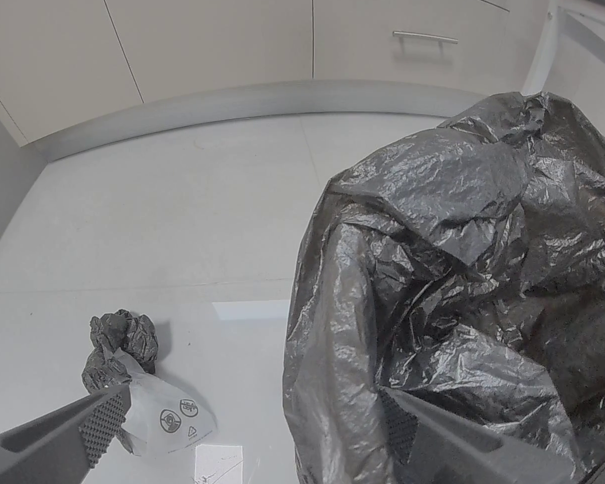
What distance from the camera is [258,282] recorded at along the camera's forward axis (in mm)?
351

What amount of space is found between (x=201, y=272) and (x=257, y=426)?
22.2 centimetres

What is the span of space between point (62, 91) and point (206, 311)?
0.60m

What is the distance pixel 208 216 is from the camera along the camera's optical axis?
0.42m

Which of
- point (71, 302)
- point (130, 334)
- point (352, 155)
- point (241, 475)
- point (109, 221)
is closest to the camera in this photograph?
point (241, 475)

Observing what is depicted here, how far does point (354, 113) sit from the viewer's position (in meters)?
0.65

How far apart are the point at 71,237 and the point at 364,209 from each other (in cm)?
55.0

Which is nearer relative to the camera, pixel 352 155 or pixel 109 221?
pixel 109 221

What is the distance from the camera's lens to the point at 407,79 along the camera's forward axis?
536 millimetres

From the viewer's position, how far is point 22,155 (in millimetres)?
431

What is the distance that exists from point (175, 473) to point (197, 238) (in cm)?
33.1

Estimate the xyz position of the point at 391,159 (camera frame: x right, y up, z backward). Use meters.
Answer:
(0.033, 0.030, -0.094)

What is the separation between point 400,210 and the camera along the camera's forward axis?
8.3cm

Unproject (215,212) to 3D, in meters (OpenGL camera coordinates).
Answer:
(-0.148, 0.053, -0.425)

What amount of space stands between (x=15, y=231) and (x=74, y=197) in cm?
18.6

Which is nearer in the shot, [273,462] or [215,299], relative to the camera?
[273,462]

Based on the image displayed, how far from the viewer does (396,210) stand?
8.3 centimetres

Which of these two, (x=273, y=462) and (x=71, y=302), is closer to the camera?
(x=273, y=462)

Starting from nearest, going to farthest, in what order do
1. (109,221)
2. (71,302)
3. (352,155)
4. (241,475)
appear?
(241,475) < (71,302) < (109,221) < (352,155)

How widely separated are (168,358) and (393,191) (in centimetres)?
31.7

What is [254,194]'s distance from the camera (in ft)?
1.49

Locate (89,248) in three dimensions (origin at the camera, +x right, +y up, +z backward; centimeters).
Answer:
(-38.0, -0.5, -36.4)

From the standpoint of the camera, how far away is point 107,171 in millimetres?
497
